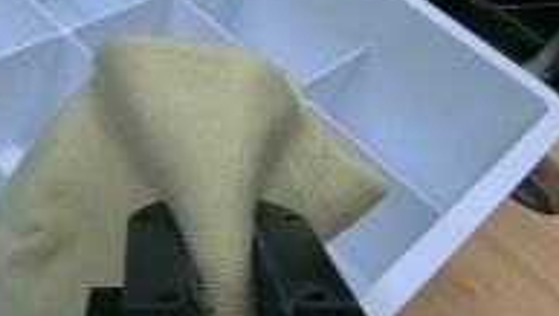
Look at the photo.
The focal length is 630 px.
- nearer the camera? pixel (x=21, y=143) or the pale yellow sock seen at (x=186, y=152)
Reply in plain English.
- Between pixel (x=21, y=143) and the pale yellow sock seen at (x=186, y=152), the one that comes first in depth is the pale yellow sock seen at (x=186, y=152).
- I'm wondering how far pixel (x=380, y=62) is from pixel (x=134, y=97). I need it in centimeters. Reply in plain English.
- The 3D distance between pixel (x=134, y=97) and pixel (x=380, y=62) comes to 21.2 centimetres.
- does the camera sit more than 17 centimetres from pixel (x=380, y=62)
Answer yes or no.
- yes
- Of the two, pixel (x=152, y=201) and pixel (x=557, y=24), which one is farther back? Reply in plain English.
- Of pixel (x=152, y=201) and pixel (x=557, y=24), the one sitting further away is pixel (x=557, y=24).
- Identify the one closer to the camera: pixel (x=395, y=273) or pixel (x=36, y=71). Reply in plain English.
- Of the two, pixel (x=395, y=273) and pixel (x=36, y=71), the one nearest the camera is pixel (x=395, y=273).
